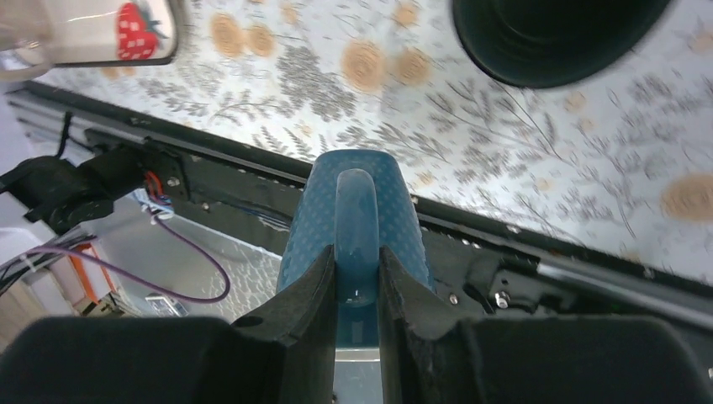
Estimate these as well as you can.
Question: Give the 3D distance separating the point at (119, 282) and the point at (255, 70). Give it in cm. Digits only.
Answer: 74.1

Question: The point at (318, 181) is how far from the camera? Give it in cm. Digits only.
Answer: 18.5

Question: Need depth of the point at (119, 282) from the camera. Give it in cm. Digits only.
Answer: 84.3

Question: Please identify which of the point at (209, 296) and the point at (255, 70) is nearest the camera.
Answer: point at (255, 70)

